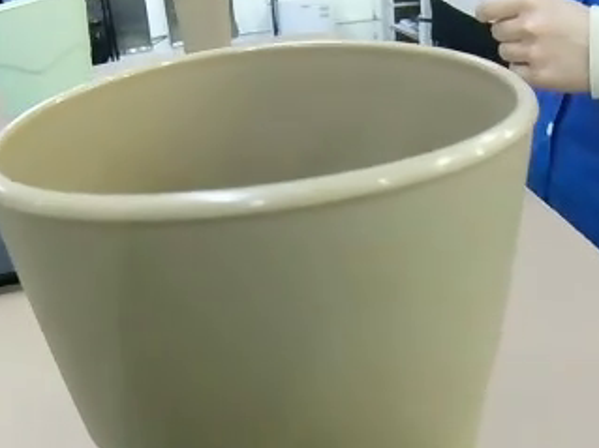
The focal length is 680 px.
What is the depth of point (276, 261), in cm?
7.1
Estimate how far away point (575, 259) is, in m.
0.37
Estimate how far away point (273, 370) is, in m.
0.08
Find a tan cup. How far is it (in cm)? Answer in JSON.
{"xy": [260, 237], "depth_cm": 6.9}
